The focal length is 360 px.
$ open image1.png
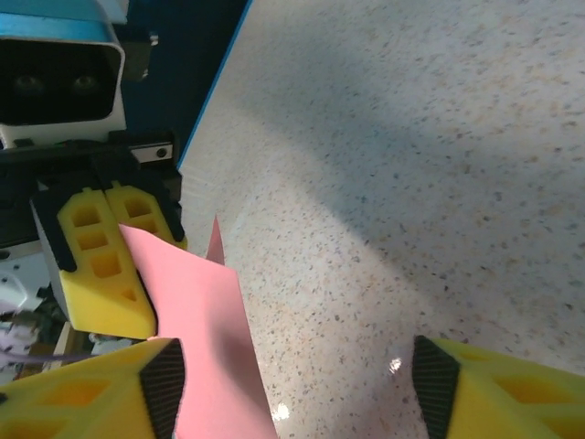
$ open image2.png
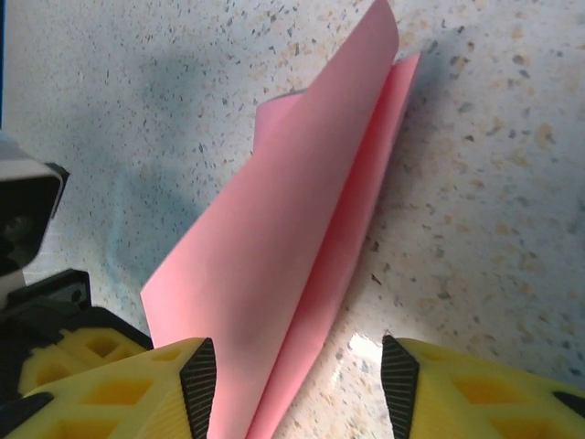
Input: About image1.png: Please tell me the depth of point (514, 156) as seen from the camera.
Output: 15.3 cm
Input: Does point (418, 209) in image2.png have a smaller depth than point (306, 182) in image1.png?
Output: yes
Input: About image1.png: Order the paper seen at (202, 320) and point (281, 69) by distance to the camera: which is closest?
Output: the paper seen at (202, 320)
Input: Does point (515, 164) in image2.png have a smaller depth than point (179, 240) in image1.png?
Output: yes
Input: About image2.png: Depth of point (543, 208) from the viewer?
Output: 8.2 cm
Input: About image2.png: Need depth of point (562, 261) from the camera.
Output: 8.0 cm
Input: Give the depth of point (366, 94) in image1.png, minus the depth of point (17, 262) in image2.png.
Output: 12.4 cm
